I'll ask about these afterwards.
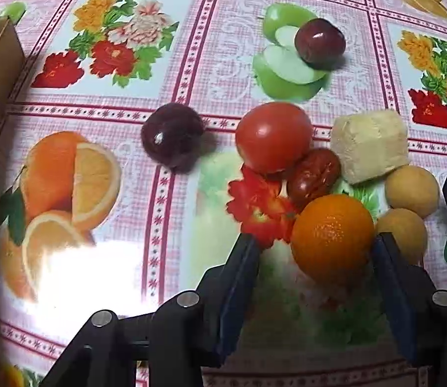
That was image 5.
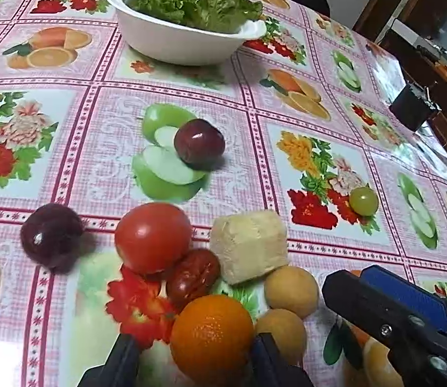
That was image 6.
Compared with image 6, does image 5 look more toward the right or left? Left.
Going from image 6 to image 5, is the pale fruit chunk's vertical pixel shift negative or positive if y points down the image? Negative.
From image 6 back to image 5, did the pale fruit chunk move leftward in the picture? No.
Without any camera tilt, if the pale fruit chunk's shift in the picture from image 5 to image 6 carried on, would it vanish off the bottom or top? Bottom.
